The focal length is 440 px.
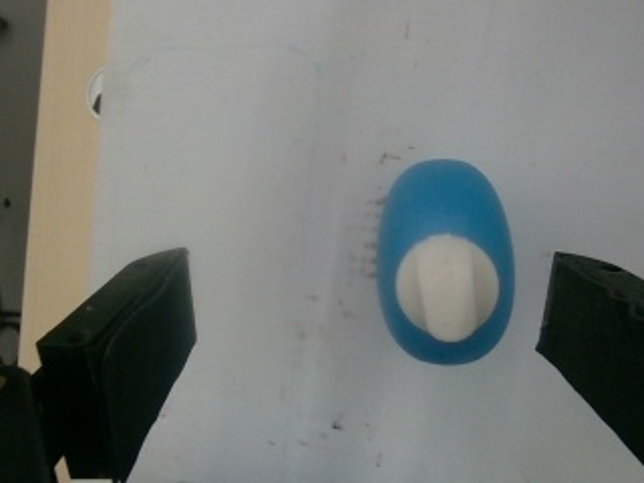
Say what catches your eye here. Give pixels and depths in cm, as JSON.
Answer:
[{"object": "bottle", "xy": [443, 208], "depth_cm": 16.1}]

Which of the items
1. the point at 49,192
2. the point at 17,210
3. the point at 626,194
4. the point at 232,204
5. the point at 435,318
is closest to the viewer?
the point at 435,318

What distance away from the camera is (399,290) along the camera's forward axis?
14.8cm

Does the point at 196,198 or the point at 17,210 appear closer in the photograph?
the point at 196,198

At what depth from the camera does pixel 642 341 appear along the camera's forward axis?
0.069 meters

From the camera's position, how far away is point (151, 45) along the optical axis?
0.383m

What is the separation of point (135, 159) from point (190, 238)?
8.8cm

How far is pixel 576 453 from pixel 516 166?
0.680ft

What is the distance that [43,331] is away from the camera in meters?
0.434

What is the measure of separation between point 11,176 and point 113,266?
1094mm

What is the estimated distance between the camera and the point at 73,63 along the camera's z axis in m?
0.428

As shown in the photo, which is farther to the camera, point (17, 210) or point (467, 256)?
point (17, 210)

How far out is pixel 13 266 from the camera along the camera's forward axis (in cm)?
121.4

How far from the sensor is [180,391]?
378 mm

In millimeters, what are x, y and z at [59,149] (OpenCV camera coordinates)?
(-261, -91, 431)

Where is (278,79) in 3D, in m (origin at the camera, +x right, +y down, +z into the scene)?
(-0.035, -0.132, 0.355)

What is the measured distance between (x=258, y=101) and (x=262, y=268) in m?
0.137

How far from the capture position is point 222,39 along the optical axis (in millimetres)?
366
